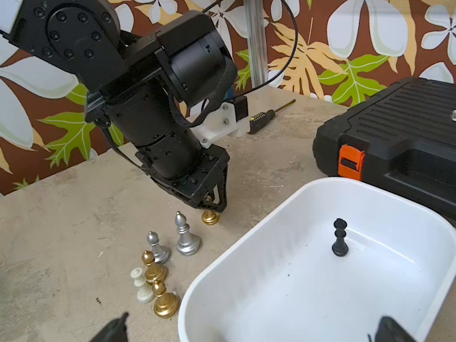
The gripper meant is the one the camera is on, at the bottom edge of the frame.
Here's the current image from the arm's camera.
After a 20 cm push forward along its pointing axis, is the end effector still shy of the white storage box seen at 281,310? no
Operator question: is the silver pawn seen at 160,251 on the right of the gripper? no
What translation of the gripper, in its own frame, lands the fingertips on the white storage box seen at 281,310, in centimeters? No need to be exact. 3 cm to the right / 17 cm down / 14 cm forward
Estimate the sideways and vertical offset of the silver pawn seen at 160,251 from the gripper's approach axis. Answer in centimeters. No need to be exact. 11 cm to the left / 17 cm down
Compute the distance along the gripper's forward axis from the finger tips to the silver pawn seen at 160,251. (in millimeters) 226 mm
